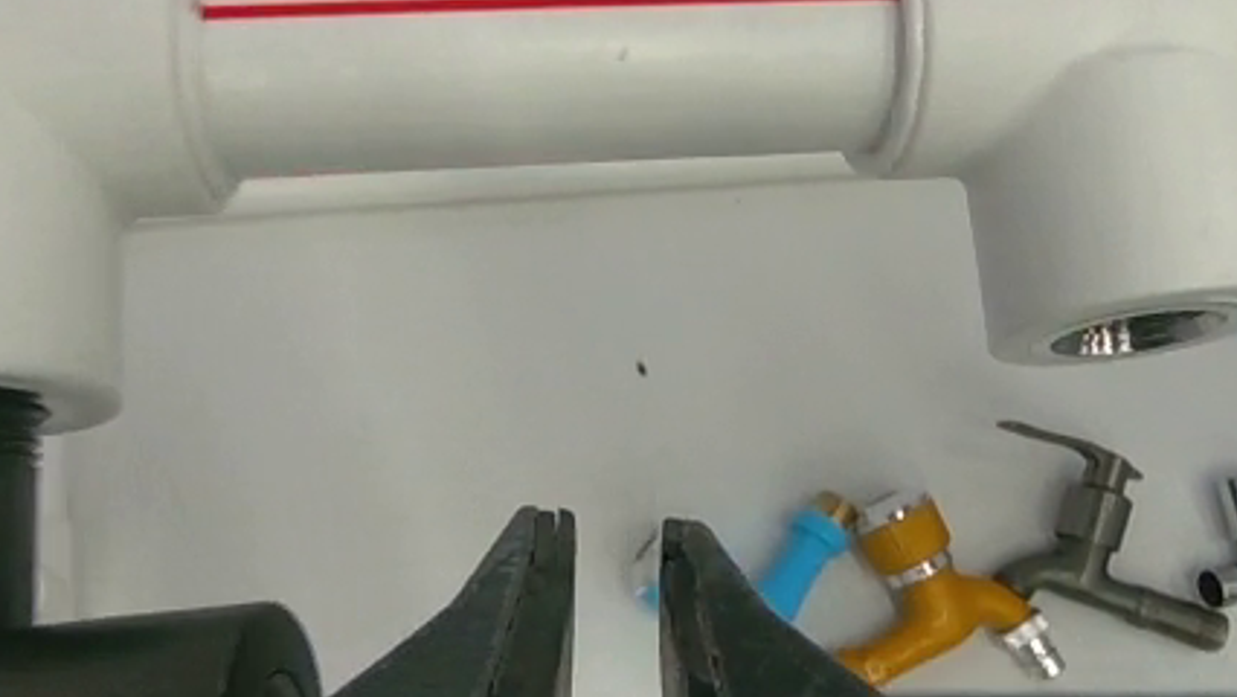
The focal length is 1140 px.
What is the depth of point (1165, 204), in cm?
13.8
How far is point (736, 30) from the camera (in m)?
0.140
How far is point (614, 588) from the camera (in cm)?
51.1
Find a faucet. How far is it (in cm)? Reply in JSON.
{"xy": [1096, 506], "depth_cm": 51.8}
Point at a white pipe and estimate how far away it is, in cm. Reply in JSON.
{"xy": [419, 76], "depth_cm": 13.6}
